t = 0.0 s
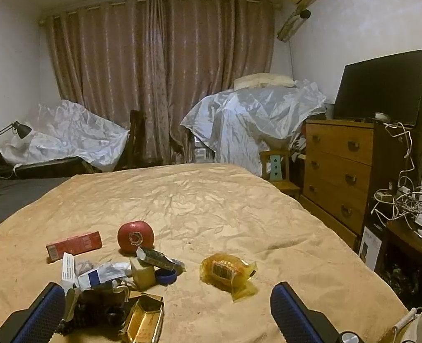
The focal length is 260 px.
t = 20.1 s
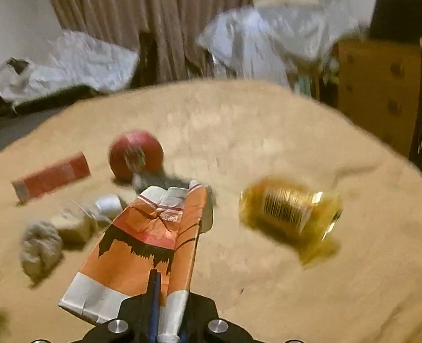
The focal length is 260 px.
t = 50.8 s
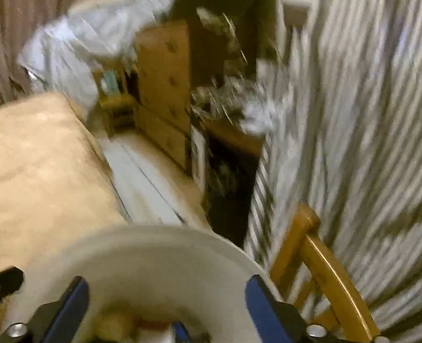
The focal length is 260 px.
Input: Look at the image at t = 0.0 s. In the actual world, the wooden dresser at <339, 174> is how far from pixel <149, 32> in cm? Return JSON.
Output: {"result_cm": 241}
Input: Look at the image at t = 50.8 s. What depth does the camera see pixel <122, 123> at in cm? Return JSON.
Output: {"result_cm": 201}
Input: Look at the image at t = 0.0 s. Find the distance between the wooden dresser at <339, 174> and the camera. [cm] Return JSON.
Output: {"result_cm": 145}
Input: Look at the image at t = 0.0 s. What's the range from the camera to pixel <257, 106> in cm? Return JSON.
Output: {"result_cm": 221}
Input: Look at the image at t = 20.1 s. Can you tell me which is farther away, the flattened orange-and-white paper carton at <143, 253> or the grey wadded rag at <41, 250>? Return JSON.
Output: {"result": "grey wadded rag"}
